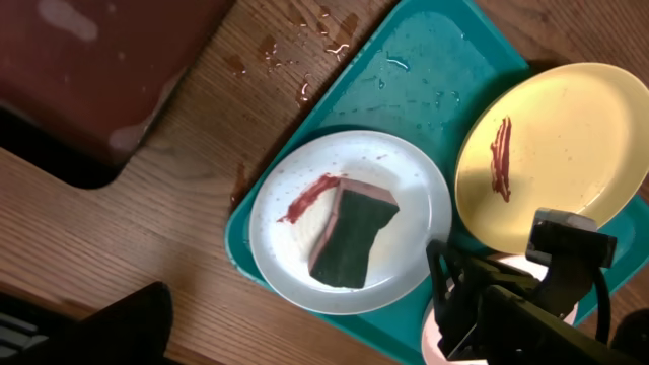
distance from camera to the spot at (x=476, y=205): 32.8 centimetres
farther from camera (the spot at (x=554, y=326) vs the spot at (x=35, y=209)): the spot at (x=35, y=209)
the spot at (x=147, y=280)/the spot at (x=217, y=81) farther from lens: the spot at (x=147, y=280)
the spot at (x=364, y=97) depth from viewpoint: 28.2 centimetres
d(the spot at (x=147, y=280), the spot at (x=476, y=205)): 32.9 centimetres
camera range to the spot at (x=320, y=151): 29.1 centimetres
